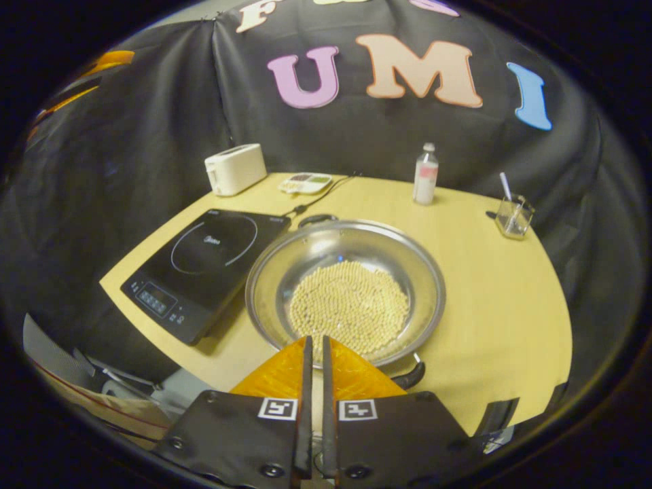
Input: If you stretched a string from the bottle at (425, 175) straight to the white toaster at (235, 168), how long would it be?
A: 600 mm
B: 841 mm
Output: A
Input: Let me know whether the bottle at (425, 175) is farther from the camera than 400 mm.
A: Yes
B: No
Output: A
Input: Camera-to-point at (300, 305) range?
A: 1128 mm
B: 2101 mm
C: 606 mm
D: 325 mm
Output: D
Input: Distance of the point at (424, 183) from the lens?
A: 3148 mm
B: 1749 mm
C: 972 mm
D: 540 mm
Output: D
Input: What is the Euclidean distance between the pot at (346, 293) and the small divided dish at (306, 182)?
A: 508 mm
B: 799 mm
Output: A
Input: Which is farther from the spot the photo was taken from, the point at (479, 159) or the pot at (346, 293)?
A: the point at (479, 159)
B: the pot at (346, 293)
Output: A
